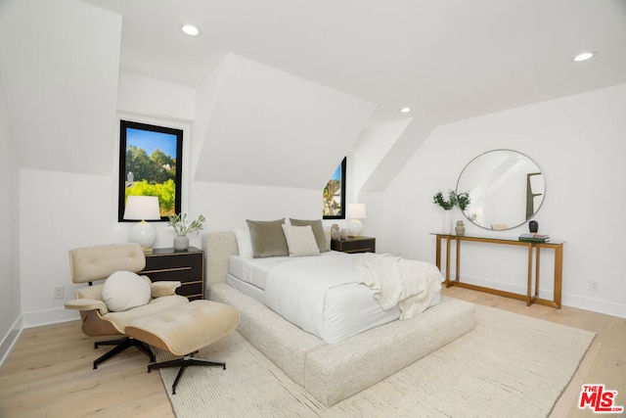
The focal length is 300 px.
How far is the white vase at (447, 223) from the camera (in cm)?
482.0
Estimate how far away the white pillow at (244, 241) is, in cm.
368.7
